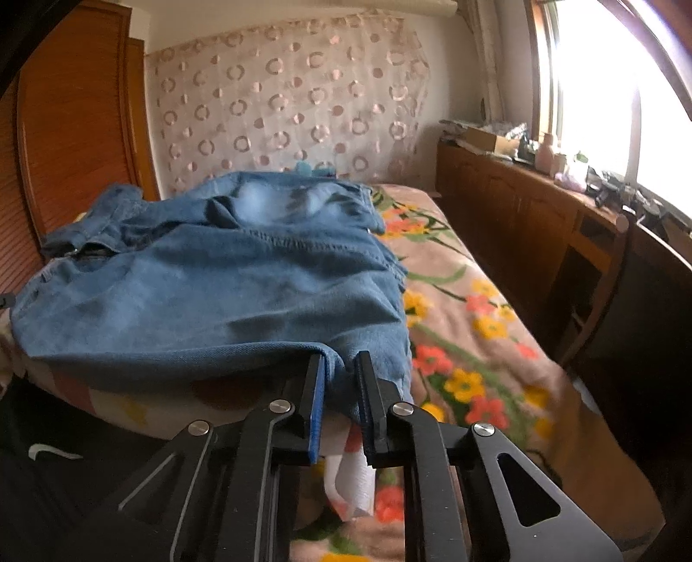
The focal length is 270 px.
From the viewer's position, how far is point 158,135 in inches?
64.45

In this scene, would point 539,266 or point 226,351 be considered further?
point 539,266

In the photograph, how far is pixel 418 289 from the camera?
63.7 centimetres

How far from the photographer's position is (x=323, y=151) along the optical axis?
1923 millimetres

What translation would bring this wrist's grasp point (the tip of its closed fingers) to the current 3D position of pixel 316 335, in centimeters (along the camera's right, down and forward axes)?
(-1.5, -0.6, 3.4)

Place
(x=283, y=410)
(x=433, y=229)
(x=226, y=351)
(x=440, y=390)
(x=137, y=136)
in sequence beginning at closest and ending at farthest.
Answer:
(x=283, y=410) < (x=226, y=351) < (x=440, y=390) < (x=433, y=229) < (x=137, y=136)

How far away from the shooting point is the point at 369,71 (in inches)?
59.51

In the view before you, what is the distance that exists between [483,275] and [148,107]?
2.69m

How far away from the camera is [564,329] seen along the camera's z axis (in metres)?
0.87

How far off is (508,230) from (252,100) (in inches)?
78.12

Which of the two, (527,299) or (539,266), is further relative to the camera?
(527,299)

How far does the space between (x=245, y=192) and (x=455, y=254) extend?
2.113 feet

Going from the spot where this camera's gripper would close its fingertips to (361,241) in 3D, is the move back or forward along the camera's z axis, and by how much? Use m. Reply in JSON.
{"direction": "forward", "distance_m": 0.155}

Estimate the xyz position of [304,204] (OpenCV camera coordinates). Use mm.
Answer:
(-49, -116, 366)

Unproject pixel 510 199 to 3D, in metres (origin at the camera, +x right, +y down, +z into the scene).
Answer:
(0.886, -0.448, 1.111)

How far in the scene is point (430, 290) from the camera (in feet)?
2.07

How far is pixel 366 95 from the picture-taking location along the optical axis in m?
1.63

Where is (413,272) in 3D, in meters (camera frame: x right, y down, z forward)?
(0.201, -0.039, 0.697)

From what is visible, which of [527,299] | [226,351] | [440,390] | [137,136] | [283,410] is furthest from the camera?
[137,136]

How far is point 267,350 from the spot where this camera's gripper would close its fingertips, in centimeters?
3.7

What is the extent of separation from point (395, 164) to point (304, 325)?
6.842 ft

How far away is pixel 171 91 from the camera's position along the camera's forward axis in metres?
1.43

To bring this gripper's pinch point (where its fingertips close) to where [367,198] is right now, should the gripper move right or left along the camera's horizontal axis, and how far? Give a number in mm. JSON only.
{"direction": "right", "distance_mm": 45}

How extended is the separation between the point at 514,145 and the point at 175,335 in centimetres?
183.7

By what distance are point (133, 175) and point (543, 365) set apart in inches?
71.34

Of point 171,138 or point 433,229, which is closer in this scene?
point 433,229

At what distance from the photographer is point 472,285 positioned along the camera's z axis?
0.65 m
